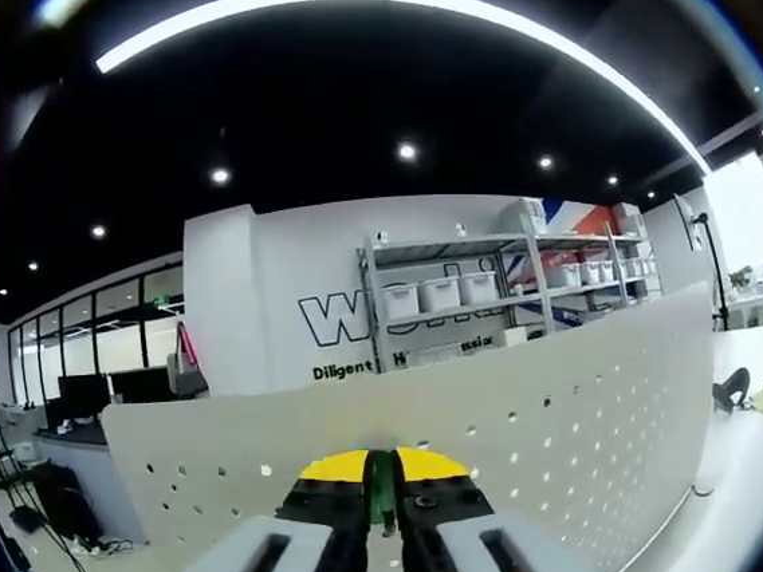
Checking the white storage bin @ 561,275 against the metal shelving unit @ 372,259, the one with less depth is the metal shelving unit.
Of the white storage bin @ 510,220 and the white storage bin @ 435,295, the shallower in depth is the white storage bin @ 435,295.
